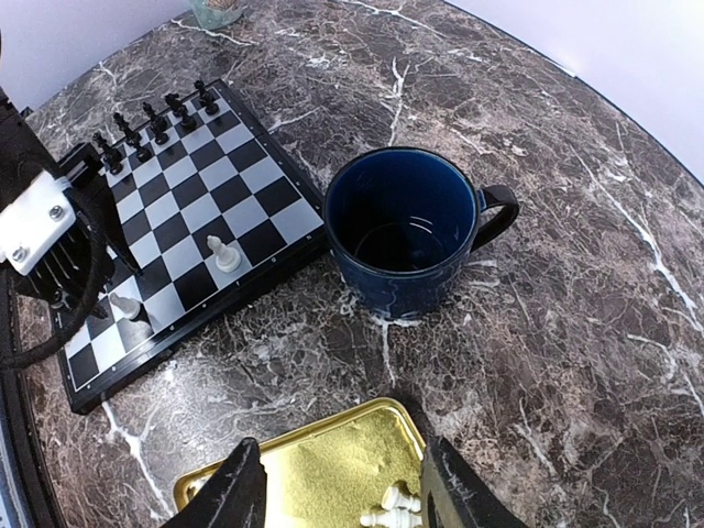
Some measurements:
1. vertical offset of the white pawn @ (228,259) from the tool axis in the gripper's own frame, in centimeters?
Down by 2.8 centimeters.
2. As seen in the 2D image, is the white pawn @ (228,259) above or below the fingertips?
Above.
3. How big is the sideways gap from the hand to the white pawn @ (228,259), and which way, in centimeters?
Left by 8.7 centimeters.
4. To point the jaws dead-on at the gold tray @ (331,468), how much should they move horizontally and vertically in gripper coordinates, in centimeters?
Left by 0.7 centimeters / down by 12.8 centimeters.
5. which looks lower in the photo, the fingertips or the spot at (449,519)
The spot at (449,519).
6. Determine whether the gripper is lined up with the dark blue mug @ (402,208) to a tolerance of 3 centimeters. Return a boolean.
False
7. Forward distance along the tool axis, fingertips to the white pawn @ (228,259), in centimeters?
About 19.0 centimeters.
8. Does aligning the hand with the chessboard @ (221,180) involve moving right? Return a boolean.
False
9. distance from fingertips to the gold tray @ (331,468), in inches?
About 6.0 inches.
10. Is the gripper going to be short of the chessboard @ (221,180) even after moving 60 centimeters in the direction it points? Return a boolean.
False
